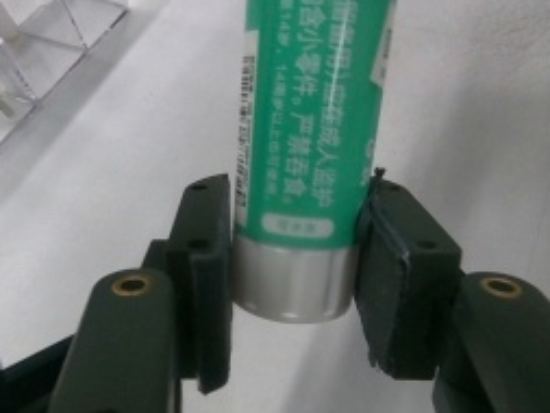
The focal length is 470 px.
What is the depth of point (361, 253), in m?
0.100
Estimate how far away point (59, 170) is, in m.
0.213
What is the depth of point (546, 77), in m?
0.203
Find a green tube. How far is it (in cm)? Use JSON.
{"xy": [318, 40], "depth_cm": 8.3}
